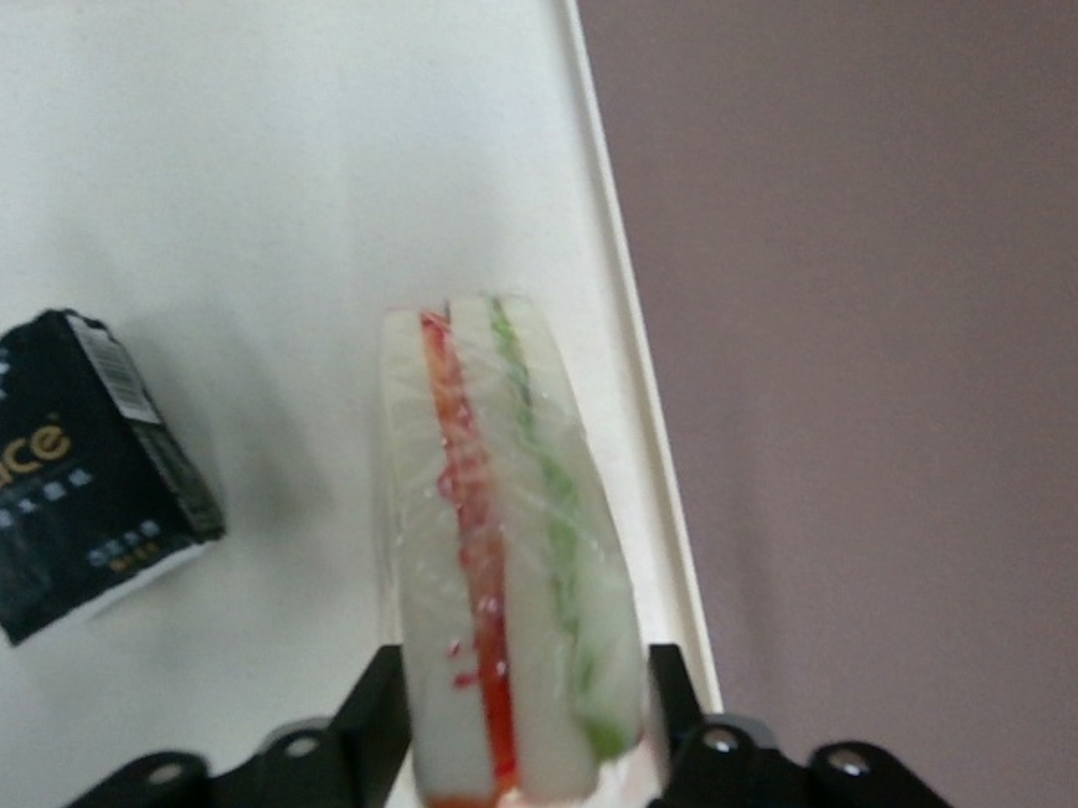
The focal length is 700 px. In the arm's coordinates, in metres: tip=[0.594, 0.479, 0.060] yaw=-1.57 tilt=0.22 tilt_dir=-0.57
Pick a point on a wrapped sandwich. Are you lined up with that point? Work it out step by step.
Wrapped sandwich: at (499, 576)
Spot straight below the gripper: (535, 671)
Gap right in the picture ≈ -0.008 m
Gap up in the picture ≈ 0.025 m
Picture right, in the arm's axes = (cos(yaw), sin(yaw)) = (cos(-1.57), sin(-1.57)) = (0.001, -1.000)
Picture up, in the arm's axes = (-sin(yaw), cos(yaw)) = (1.000, 0.001)
Move = gap right * picture right + gap up * picture up = -0.008 * (0.001, -1.000) + 0.025 * (1.000, 0.001) = (0.025, 0.008) m
Target = tip + move = (0.594, 0.479) + (0.025, 0.008) = (0.619, 0.487) m
Length of the move = sqrt(0.025^2 + 0.008^2) = 0.026 m
Lined up (within 0.02 m)? 0.026 >= 0.02, so no
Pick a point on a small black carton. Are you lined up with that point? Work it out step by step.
Small black carton: at (94, 477)
Spot straight below the gripper: (535, 671)
Gap right in the picture ≈ -0.109 m
Gap up in the picture ≈ 0.045 m
Picture right, in the arm's axes = (cos(yaw), sin(yaw)) = (cos(-1.57), sin(-1.57)) = (0.001, -1.000)
Picture up, in the arm's axes = (-sin(yaw), cos(yaw)) = (1.000, 0.001)
Move = gap right * picture right + gap up * picture up = -0.109 * (0.001, -1.000) + 0.045 * (1.000, 0.001) = (0.045, 0.109) m
Target = tip + move = (0.594, 0.479) + (0.045, 0.109) = (0.639, 0.588) m
Length of the move = sqrt(0.045^2 + 0.109^2) = 0.118 m
Lined up (within 0.02 m)? 0.118 >= 0.02, so no
